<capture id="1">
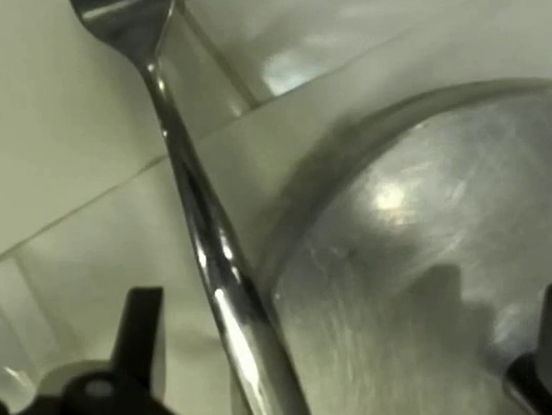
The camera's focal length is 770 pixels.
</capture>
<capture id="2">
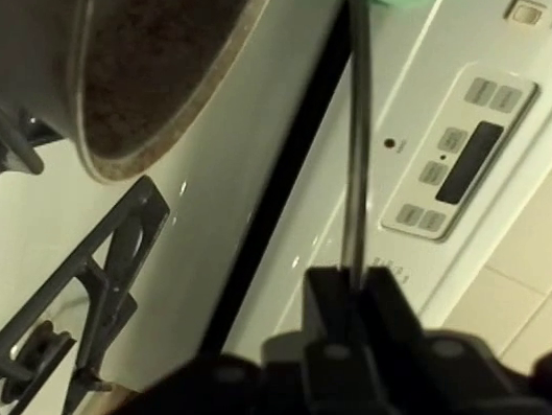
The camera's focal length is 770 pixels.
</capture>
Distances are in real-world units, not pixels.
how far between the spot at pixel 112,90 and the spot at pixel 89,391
56.5 centimeters

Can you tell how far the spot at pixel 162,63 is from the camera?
24.7 centimeters

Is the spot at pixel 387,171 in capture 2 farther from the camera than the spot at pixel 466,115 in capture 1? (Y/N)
Y

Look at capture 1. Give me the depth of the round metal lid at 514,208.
20.5 centimeters

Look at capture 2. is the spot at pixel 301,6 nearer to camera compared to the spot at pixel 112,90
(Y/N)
N

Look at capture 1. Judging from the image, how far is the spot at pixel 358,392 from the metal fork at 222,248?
5.5 centimeters

